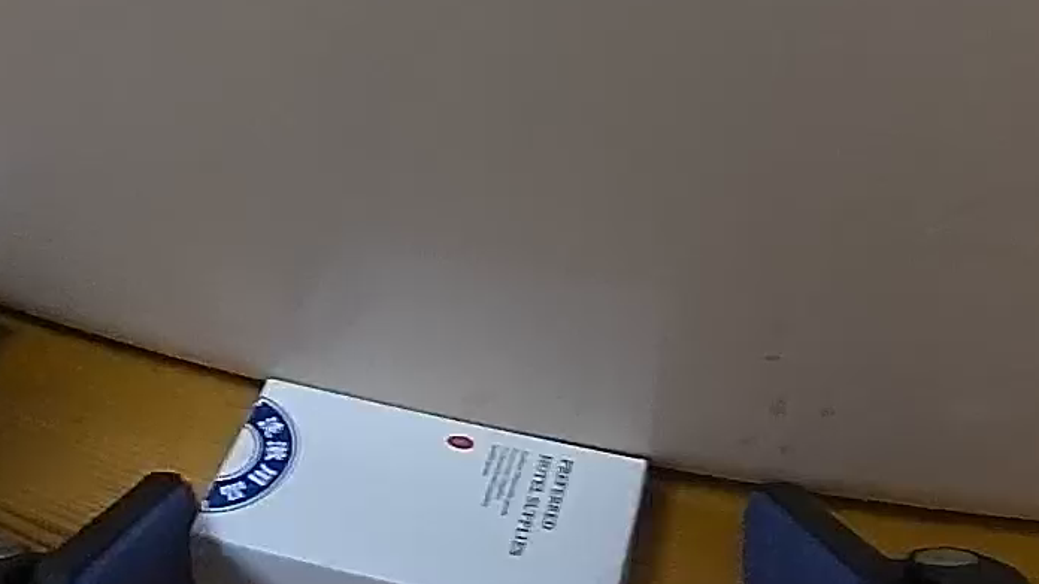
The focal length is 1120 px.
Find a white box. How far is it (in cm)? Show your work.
Location: (427, 539)
Edges: (209, 487), (624, 576)
Span in pixels = √((624 - 209)² + (576 - 487)²) = 424 px
Physical span ≈ 5.8 cm
Distance from the camera = focal length · physical span / span in pixels = 1120 · 5.8 / 424 = 15.3 cm
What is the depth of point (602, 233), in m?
0.129
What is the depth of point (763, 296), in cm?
13.0
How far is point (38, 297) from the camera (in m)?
0.176
